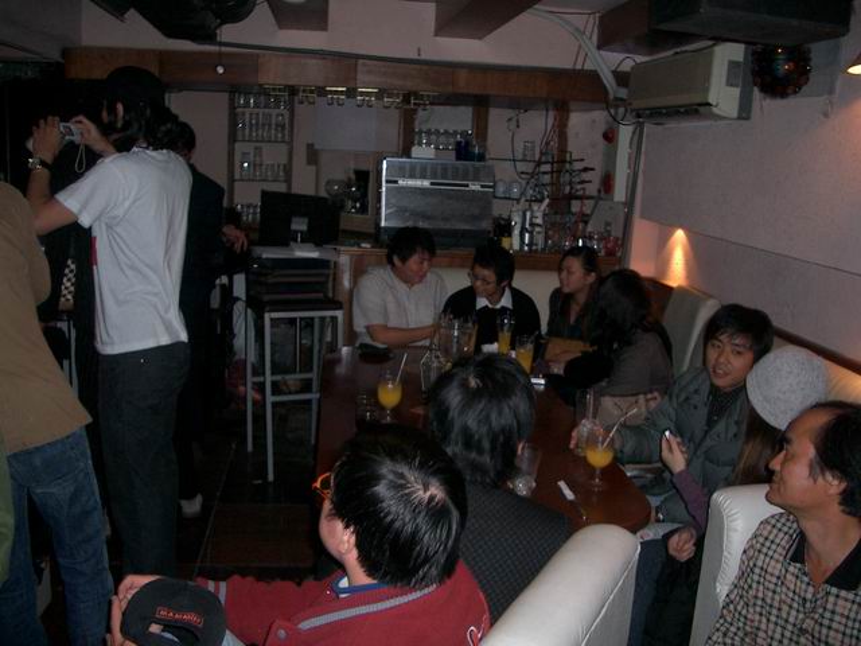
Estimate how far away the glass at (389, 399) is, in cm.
268.0
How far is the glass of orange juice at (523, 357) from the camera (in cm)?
323.1
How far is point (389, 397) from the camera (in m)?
2.642
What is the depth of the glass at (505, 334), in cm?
353.4
